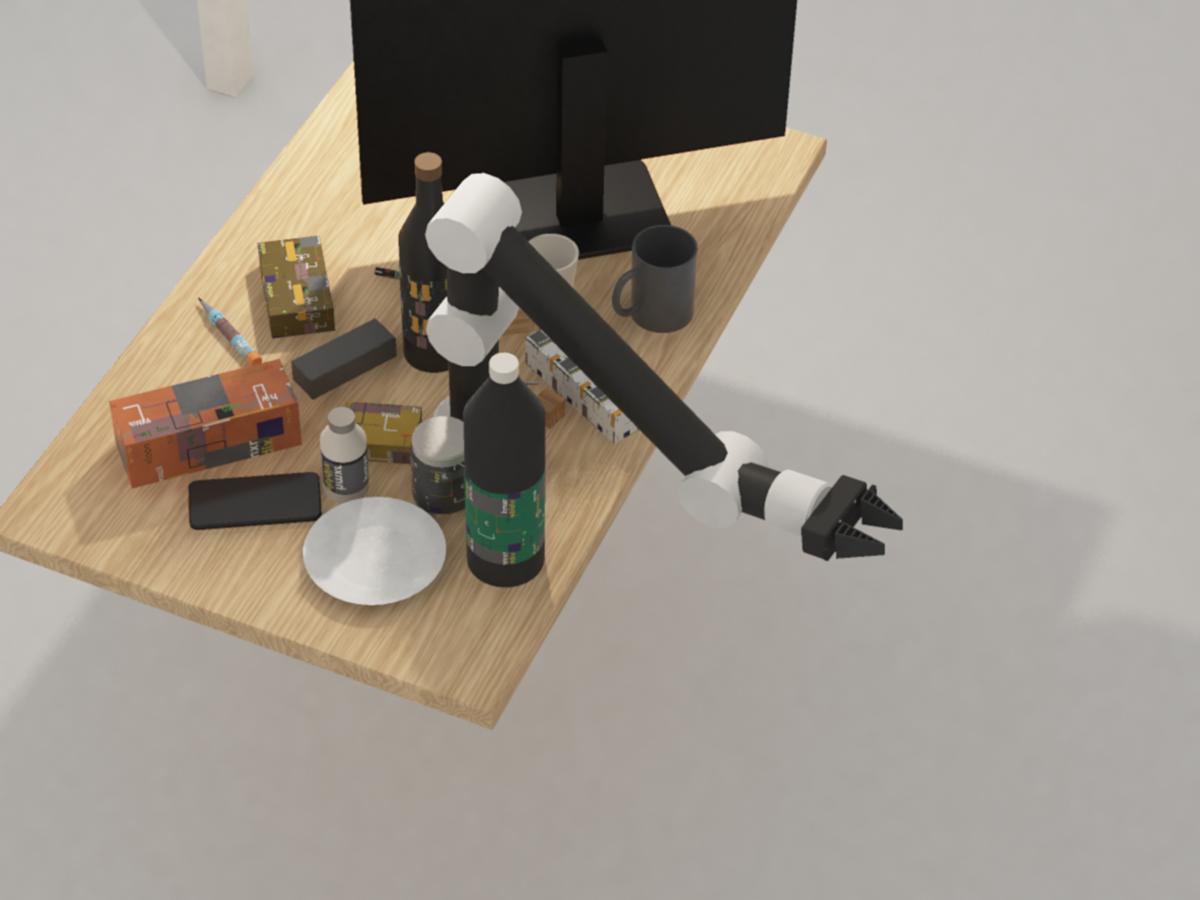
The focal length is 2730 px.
- distance camera to the marker @ (231, 334): 3.28 meters
- depth excess of the spot at (706, 413) over the bottle @ (344, 457): 1.06 meters
- the spot at (308, 102) camera distance: 4.61 meters
- distance camera to the box @ (576, 387): 3.20 meters
- distance camera to the spot at (626, 214): 3.45 meters
